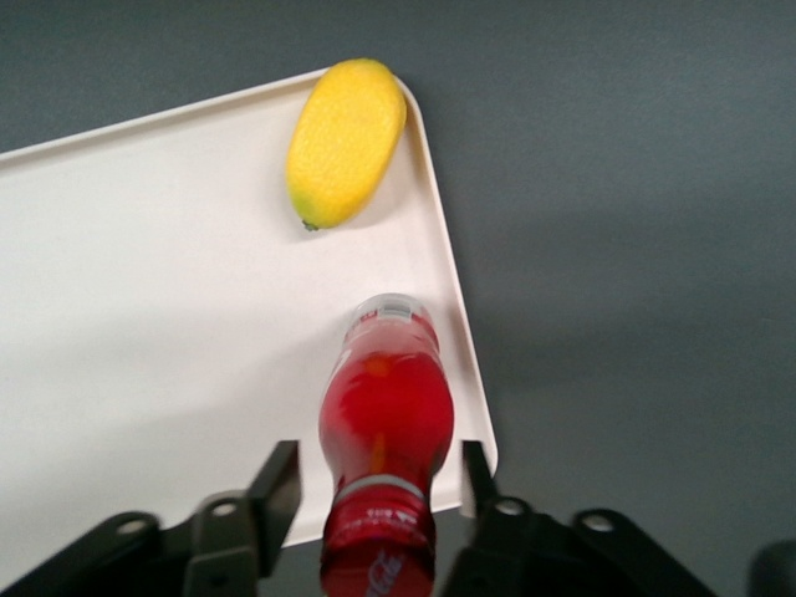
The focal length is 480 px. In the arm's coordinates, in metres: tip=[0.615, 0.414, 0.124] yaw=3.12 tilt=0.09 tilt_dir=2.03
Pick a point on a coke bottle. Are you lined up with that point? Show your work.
Coke bottle: at (384, 428)
Going straight down, the gripper lands at: (373, 463)
Error right in the picture ≈ 0.004 m
Error up in the picture ≈ 0.012 m
Picture right, in the arm's axes = (cos(yaw), sin(yaw)) = (cos(3.12), sin(3.12)) = (-1.000, 0.022)
Picture up, in the arm's axes = (-sin(yaw), cos(yaw)) = (-0.022, -1.000)
Move = error right · picture right + error up · picture up = 0.004 · (-1.000, 0.022) + 0.012 · (-0.022, -1.000) = (-0.004, -0.012) m
Target = tip + move = (0.615, 0.414) + (-0.004, -0.012) = (0.611, 0.402) m
Distance to move = √((-0.004)² + (-0.012)²) = 0.013 m
Lined up (within 0.02 m)? 0.013 < 0.02, so yes
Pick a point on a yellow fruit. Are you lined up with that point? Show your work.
Yellow fruit: at (346, 142)
Going straight down, the gripper lands at: (373, 463)
Error right in the picture ≈ -0.011 m
Error up in the picture ≈ 0.111 m
Picture right, in the arm's axes = (cos(yaw), sin(yaw)) = (cos(3.12), sin(3.12)) = (-1.000, 0.022)
Picture up, in the arm's axes = (-sin(yaw), cos(yaw)) = (-0.022, -1.000)
Move = error right · picture right + error up · picture up = -0.011 · (-1.000, 0.022) + 0.111 · (-0.022, -1.000) = (0.009, -0.111) m
Target = tip + move = (0.615, 0.414) + (0.009, -0.111) = (0.624, 0.303) m
Distance to move = √(0.009² + (-0.111)²) = 0.111 m
Lined up (within 0.02 m)? 0.111 ≥ 0.02, so no
